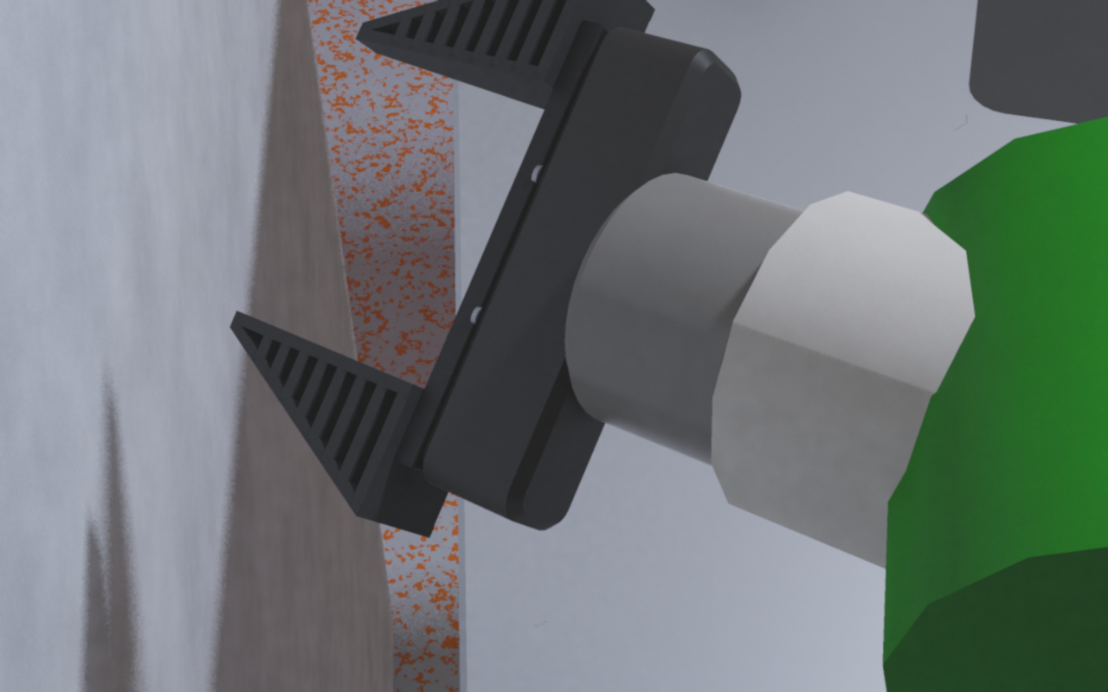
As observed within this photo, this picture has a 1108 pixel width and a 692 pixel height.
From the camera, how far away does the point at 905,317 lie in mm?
310

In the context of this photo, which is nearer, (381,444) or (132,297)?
(381,444)

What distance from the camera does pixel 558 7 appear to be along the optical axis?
39.1 centimetres

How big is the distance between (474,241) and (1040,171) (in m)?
0.286

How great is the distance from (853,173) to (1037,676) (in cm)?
33.5

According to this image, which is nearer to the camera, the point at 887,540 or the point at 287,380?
the point at 887,540

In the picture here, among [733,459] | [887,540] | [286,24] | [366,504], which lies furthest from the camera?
[286,24]

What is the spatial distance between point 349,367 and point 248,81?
1.314 ft

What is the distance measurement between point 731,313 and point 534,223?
6.3 cm

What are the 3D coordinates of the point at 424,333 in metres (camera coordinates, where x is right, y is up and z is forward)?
(-0.131, 0.013, 1.757)

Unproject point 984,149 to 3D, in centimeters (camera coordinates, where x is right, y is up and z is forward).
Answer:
(15.0, 6.9, 60.7)

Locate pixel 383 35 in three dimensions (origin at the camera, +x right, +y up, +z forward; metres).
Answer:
(-0.041, 0.075, 0.420)

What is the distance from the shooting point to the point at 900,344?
1.012 ft

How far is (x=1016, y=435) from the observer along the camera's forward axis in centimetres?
27.9

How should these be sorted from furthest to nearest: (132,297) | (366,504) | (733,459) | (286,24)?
(286,24)
(132,297)
(366,504)
(733,459)

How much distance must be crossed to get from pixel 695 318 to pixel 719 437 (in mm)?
24

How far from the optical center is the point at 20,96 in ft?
1.312

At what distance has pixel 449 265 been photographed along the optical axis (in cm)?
182.1

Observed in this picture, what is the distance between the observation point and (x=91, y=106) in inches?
18.47

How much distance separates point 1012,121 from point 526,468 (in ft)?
1.052

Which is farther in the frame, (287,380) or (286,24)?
(286,24)

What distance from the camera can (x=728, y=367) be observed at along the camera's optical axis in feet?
1.067

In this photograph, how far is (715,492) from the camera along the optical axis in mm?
508
